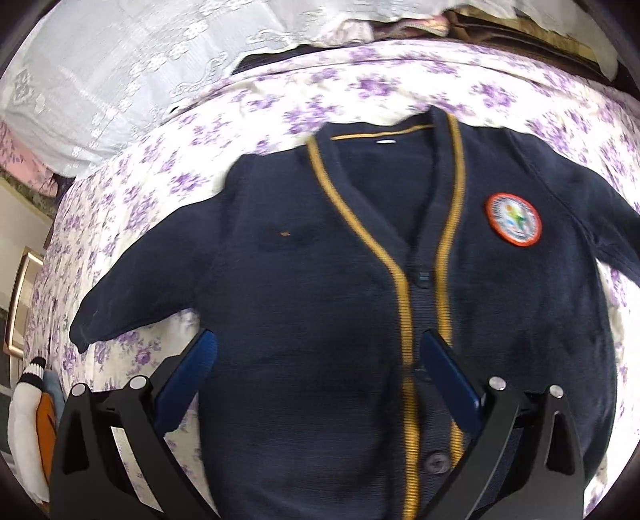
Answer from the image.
Point (253,175) vs point (205,405), which is nearer the lens?
(A) point (253,175) (B) point (205,405)
Answer:
B
